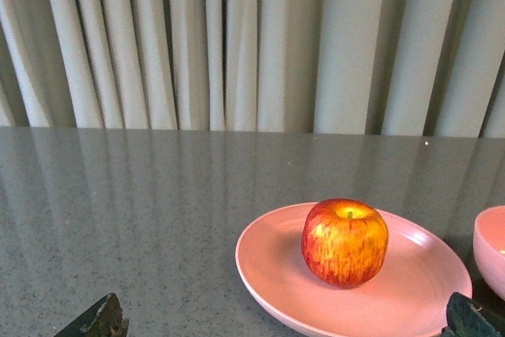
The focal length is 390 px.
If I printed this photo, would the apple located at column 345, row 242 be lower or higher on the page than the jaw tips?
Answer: Higher.
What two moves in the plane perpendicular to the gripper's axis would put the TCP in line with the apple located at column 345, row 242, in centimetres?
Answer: 7.1 cm right; 9.8 cm down.
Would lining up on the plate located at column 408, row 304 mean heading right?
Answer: Yes.
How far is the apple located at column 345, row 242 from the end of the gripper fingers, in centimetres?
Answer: 21.1 cm.
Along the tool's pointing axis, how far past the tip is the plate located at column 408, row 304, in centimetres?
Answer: 16.0 cm.
